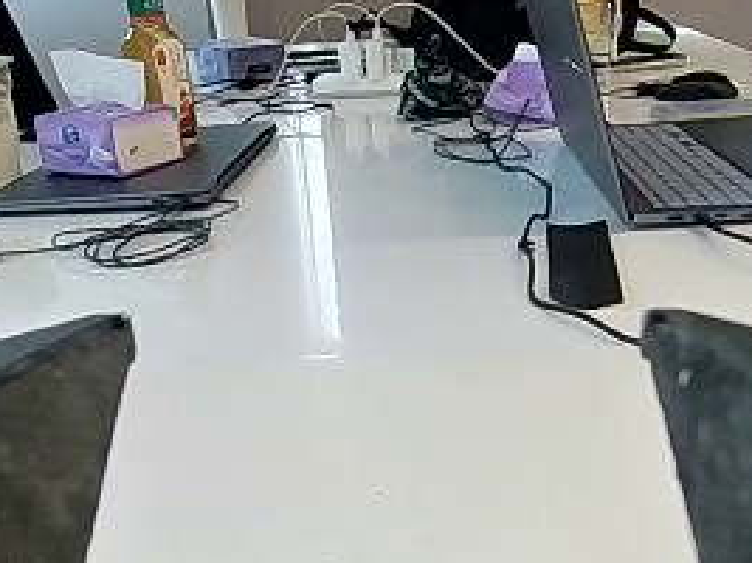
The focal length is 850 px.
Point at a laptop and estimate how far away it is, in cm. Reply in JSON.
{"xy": [192, 181], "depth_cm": 83.2}
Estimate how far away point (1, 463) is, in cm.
7.4
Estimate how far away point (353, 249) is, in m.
0.673
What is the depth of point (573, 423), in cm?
41.7
